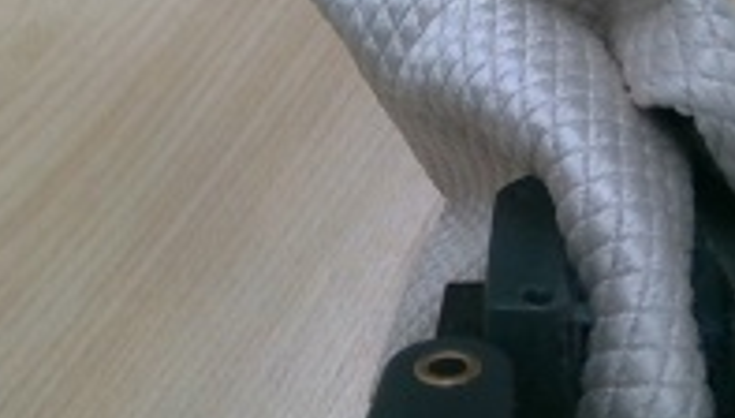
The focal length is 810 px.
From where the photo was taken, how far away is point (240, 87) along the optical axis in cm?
18.0

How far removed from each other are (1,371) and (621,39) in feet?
0.424

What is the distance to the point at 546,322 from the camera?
0.241ft

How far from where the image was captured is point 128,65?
0.186 metres

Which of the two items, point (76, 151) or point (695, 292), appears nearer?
point (695, 292)

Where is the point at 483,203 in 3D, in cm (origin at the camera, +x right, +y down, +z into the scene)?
(1.6, -0.1, 10.7)

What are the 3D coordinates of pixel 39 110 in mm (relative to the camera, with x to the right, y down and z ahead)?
(-67, -21, 185)

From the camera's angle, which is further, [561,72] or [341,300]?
[341,300]

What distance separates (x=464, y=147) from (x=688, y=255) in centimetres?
3.3

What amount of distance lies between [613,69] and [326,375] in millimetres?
85

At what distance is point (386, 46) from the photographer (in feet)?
0.344

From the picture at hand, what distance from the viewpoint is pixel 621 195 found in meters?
0.082

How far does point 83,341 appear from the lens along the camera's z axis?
6.47 inches

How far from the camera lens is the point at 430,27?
101 mm

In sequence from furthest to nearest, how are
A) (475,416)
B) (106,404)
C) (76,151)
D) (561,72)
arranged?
(76,151) → (106,404) → (561,72) → (475,416)

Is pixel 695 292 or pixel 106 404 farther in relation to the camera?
pixel 106 404

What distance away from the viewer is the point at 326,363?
155 mm

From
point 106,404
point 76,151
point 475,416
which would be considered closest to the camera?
point 475,416

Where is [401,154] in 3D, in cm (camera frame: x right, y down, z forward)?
(0.8, -1.1, 16.9)

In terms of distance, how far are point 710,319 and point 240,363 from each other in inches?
3.99

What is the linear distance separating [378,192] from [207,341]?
0.043 metres

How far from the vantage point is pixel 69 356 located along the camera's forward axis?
0.537 ft

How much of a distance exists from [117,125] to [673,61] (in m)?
0.127
